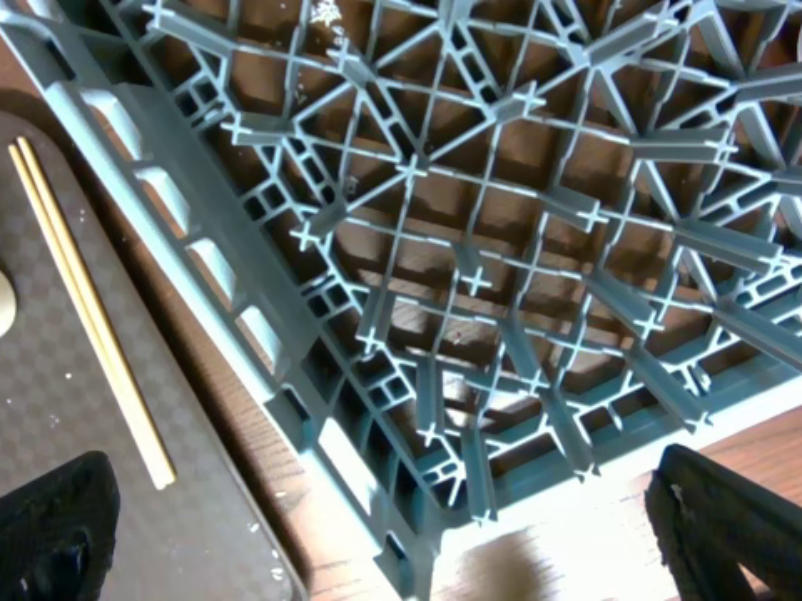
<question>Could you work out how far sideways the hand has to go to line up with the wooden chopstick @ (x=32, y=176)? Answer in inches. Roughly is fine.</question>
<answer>8 in left</answer>
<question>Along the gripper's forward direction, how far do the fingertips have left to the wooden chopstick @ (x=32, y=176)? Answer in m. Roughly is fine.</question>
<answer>0.25 m</answer>
